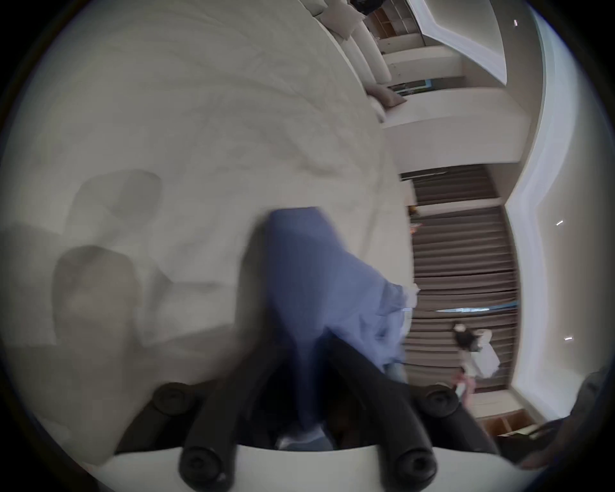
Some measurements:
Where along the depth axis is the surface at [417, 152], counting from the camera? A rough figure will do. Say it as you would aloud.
one hundred sixty-seven centimetres

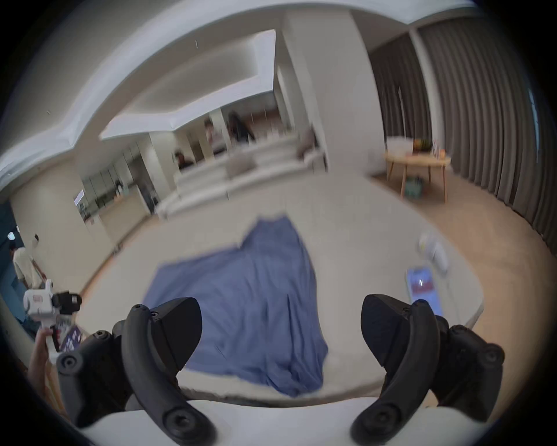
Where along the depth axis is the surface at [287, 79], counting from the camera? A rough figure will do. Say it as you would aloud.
two hundred seventy-three centimetres

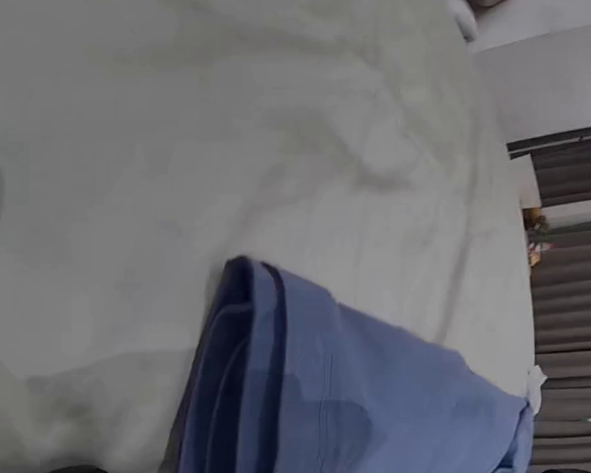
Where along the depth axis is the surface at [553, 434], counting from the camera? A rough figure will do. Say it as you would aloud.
two hundred thirty centimetres

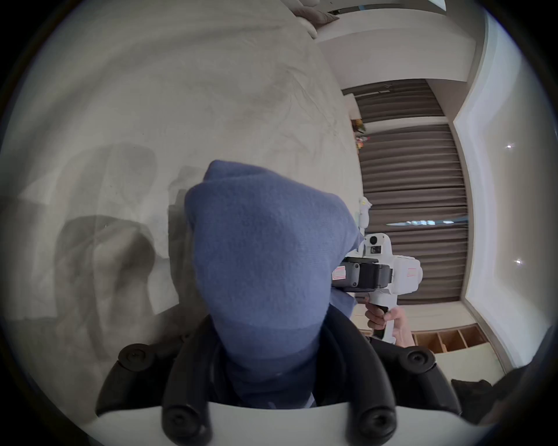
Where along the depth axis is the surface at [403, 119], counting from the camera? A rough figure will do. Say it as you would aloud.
two hundred ten centimetres

